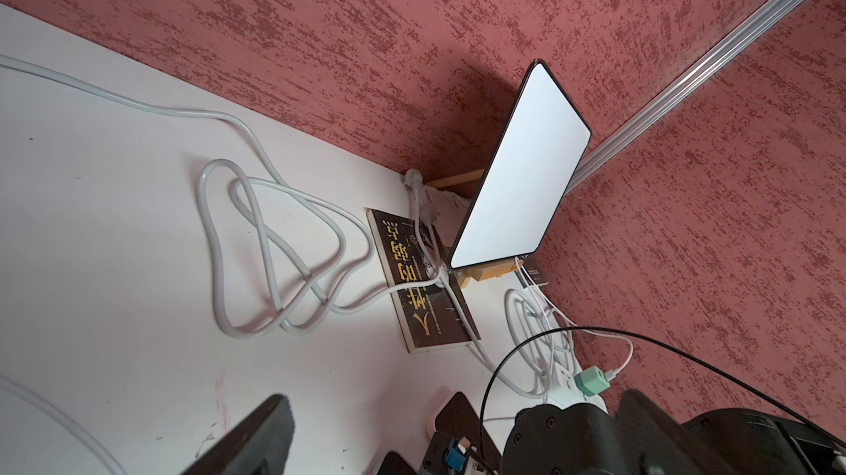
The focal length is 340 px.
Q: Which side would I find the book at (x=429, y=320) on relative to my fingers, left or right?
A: left
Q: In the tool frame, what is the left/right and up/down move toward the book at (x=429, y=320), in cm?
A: 3.3 left and 23.3 down
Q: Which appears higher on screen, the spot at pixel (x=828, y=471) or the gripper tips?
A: the gripper tips
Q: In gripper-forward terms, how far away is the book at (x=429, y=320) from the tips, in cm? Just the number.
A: 28.4
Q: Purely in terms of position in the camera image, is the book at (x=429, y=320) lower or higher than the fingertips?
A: higher
